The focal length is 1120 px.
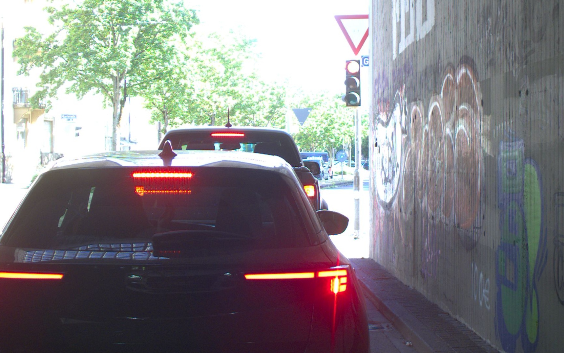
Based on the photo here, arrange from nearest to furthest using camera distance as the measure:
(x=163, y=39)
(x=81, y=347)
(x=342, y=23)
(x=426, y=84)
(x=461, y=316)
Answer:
(x=81, y=347) < (x=461, y=316) < (x=426, y=84) < (x=342, y=23) < (x=163, y=39)

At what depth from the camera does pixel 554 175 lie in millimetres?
6856

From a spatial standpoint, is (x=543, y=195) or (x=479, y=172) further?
(x=479, y=172)

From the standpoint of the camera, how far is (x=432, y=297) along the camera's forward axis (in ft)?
37.4

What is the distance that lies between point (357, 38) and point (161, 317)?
621 inches

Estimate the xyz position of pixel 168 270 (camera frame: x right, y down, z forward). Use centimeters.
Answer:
(-45, 37, 443)

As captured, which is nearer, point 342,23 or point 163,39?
point 342,23

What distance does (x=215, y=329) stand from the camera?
4321 millimetres

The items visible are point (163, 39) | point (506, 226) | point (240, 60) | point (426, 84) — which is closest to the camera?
point (506, 226)

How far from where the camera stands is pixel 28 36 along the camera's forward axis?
62069 millimetres

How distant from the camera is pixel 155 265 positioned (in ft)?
14.3

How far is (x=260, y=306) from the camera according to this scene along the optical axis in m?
4.36

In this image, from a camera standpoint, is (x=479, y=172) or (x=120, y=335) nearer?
(x=120, y=335)

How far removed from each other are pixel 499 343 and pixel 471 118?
2020 millimetres

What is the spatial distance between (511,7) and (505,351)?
8.08 ft

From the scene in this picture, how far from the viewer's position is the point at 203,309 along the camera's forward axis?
4261 millimetres

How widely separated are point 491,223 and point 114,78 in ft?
186

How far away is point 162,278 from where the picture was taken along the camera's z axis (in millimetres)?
4302

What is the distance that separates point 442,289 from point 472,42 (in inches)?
105

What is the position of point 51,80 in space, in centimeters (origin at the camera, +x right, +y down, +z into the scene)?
(-1348, -554, 6544)

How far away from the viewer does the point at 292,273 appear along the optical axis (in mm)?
4421

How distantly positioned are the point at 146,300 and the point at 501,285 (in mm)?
4583

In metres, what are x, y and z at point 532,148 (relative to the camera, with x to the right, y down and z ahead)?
(1.64, -0.18, 7.40)
